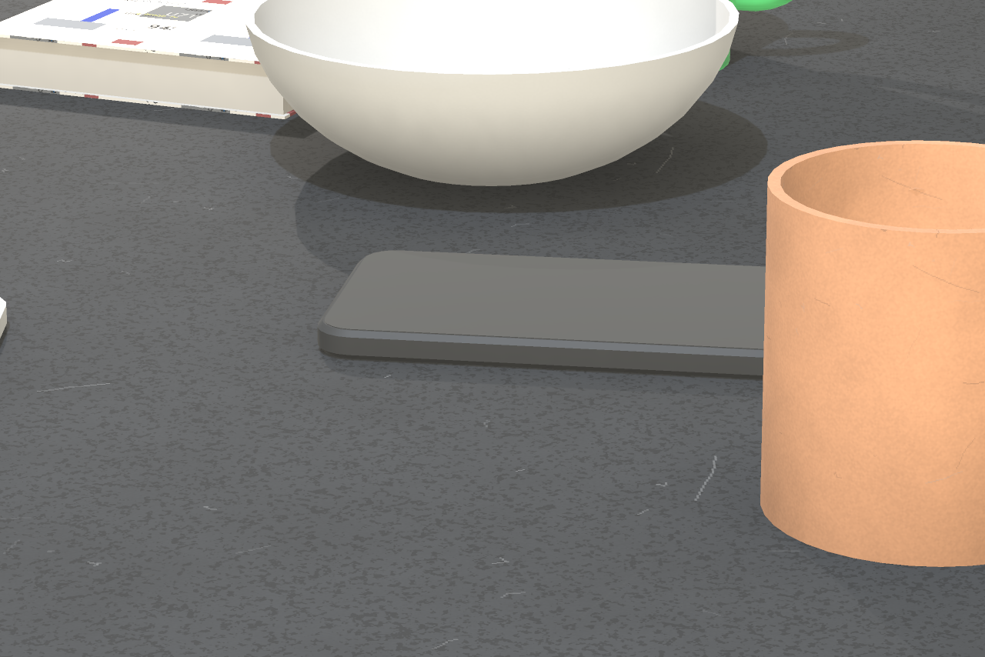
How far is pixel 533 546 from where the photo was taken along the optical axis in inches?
31.09

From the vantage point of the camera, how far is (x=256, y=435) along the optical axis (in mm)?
861

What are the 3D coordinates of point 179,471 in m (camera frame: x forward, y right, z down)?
(0.837, -0.077, 0.035)

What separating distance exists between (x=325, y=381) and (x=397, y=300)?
0.156 feet

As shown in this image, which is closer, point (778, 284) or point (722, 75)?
point (778, 284)

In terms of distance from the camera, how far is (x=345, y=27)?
114.4 cm

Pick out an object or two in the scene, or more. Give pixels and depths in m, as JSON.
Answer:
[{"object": "mug", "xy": [877, 351], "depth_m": 0.764}]

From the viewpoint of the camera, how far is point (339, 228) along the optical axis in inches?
40.62

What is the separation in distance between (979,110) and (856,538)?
1.335 ft

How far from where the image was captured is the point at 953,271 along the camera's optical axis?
29.71 inches

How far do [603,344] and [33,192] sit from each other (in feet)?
0.801

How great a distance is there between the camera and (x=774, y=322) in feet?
2.587

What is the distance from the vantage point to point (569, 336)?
2.979 feet

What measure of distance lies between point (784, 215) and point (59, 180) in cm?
36.8

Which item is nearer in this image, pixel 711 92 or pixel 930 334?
pixel 930 334

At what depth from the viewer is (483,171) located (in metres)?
1.053

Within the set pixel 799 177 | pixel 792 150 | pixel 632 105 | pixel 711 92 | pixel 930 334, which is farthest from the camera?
pixel 711 92

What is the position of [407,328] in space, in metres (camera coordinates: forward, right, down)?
(0.915, -0.023, 0.000)
